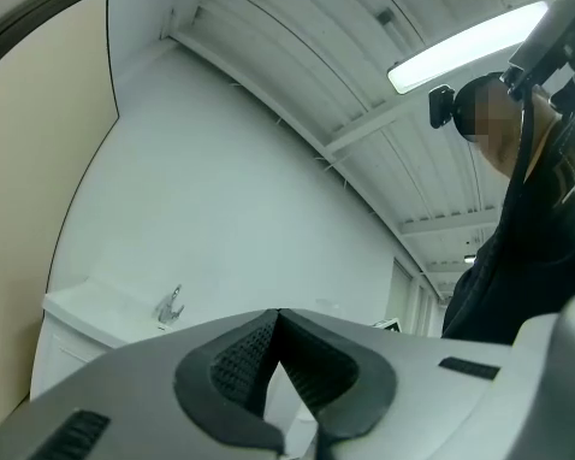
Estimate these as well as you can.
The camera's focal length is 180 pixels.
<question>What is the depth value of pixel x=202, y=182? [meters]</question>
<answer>I'd estimate 1.212 meters.</answer>
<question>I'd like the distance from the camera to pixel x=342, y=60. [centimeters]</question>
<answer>That's 112.6 centimeters.</answer>
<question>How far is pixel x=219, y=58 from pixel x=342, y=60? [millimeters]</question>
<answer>1064 millimeters or so.</answer>
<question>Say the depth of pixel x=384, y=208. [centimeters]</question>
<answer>Close to 244.2 centimeters.</answer>
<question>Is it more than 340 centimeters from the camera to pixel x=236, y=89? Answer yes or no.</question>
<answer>no</answer>
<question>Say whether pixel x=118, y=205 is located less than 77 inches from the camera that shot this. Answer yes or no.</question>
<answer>yes</answer>
